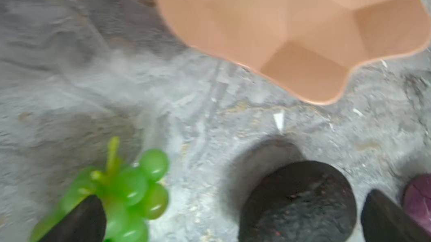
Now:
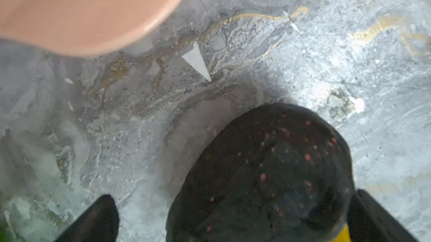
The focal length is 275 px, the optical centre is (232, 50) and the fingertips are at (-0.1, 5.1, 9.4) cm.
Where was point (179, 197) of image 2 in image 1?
[254, 195]
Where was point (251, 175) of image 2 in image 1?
[317, 190]
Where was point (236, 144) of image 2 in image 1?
[306, 173]
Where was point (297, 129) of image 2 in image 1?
[339, 176]
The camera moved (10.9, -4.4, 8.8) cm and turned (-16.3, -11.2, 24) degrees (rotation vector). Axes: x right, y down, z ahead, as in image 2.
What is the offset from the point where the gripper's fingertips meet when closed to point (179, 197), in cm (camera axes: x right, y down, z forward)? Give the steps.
Same point in image 1: (254, 195)
Lens distortion: small
Corrected for the turn = (254, 195) rotated by (16.3, 11.2, -24) degrees = (344, 82)
Disparity in x = 344 - 179 = 165 px
Pixels from centre = 344 - 232 = 112 px
Depth = (focal length * move right - pixels from centre * move ahead) / disparity = (275 * 10.9 - 112 * 8.8) / 165 = (2997.5 - 985.6) / 165 = 2011.9 / 165 = 12.2 cm
Right of the camera ~ -2.4 cm
Down from the camera ~ 6.1 cm
From the fingertips = (right, down, depth) - fingertips = (-2.4, 6.1, 12.2) - (-0.1, 5.1, 9.4) = (-2.3, 1.0, 2.8) cm
Between the fingers? no
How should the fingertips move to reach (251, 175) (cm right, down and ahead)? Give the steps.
Same point in image 1: (317, 190)
Lens distortion: small
Corrected for the turn = (317, 190) rotated by (16.3, 11.2, -24) degrees = (406, 56)
Disparity in x = 406 - 251 = 155 px
Pixels from centre = 406 - 232 = 174 px
Depth = (focal length * move right - pixels from centre * move ahead) / disparity = (275 * 10.9 - 174 * 8.8) / 155 = (2997.5 - 1531.2) / 155 = 1466.3 / 155 = 9.5 cm
Right of the camera ~ 0.7 cm
Down from the camera ~ 4.0 cm
From the fingertips = (right, down, depth) - fingertips = (0.7, 4.0, 9.5) - (-0.1, 5.1, 9.4) = (0.8, -1.1, 0.1) cm
Between the fingers? maybe
